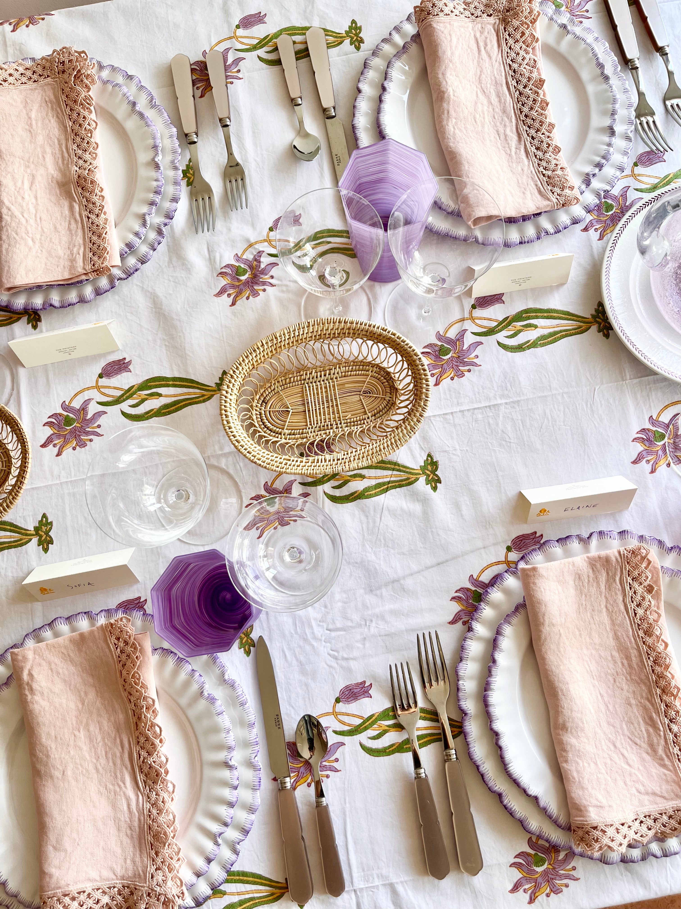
How far away does the wicker bread basket at (x=325, y=397) sit from the point where this was shot?
=> 78.5 cm
How far away does the clear wine glass at (x=439, y=253) sit from the point where this was shot?
=> 79.6 cm
How far away does the silver spoon at (x=325, y=826) sit from the point where this was shot?
=> 75.5 cm
How far away does the purple octagonal tumbler at (x=385, y=186) sit from the point where this was shot?
=> 80.6 cm
How far away does the silver fork at (x=452, y=763) sit from the point where this was shot?
=> 75.9 cm
How far away does the taupe handled knife at (x=327, y=97) sit from the point where this was shot?
=> 87.8 cm
What's the distance to point (x=263, y=93) from the camera position?
=> 89.9 cm
I want to know how far point (x=141, y=76) is from the camera.
=> 90.7 cm
